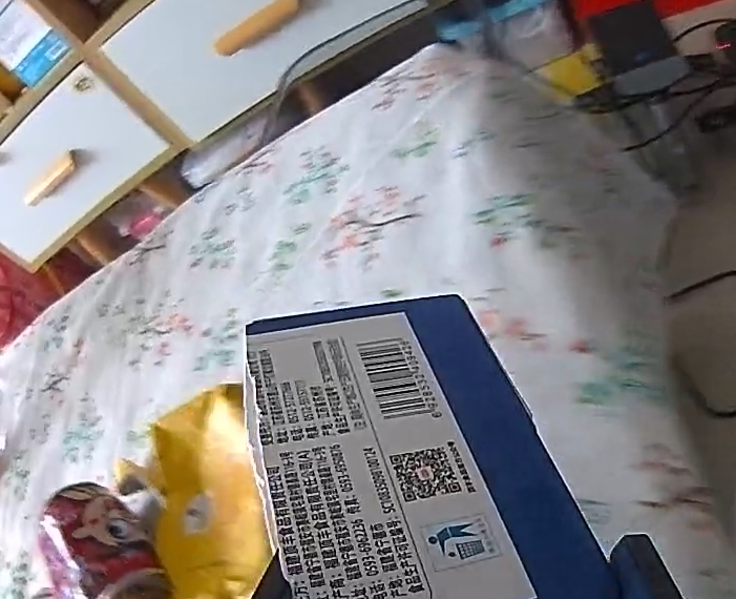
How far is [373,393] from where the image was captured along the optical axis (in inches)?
5.25

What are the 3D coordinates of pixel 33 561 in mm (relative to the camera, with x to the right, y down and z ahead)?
(-221, 156, 350)

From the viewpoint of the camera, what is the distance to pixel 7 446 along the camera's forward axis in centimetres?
43.7

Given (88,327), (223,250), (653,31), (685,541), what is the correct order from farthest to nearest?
(653,31)
(88,327)
(223,250)
(685,541)

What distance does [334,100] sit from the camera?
87.4 centimetres

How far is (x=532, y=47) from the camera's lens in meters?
0.801

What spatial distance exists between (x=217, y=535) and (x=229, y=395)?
64mm

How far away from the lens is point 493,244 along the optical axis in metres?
0.271

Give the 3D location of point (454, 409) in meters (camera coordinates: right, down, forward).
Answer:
(0.018, 0.023, 0.132)

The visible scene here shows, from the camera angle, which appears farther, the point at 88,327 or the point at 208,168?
the point at 208,168

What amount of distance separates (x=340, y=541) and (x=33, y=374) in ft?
1.481

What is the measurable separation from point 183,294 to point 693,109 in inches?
21.48

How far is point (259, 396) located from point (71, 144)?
854 millimetres

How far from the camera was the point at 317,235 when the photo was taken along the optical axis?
1.134 ft

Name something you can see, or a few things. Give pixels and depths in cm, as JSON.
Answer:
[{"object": "blue box", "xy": [402, 488], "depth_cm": 11.6}, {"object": "yellow packet", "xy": [203, 498], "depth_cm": 27.4}, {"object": "red can", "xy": [98, 540], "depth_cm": 25.4}]

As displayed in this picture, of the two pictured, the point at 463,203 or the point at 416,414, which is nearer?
the point at 416,414

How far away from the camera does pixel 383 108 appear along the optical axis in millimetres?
379

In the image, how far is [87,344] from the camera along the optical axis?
44.0 cm
